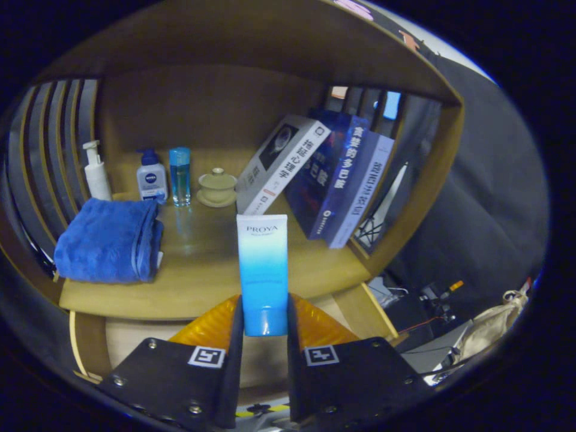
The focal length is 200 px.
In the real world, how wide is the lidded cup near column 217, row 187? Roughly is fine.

3 in

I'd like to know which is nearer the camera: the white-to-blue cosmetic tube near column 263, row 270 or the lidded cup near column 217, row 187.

the white-to-blue cosmetic tube

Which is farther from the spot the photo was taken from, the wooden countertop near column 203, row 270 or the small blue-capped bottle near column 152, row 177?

the small blue-capped bottle

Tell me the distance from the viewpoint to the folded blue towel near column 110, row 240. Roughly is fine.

8 in

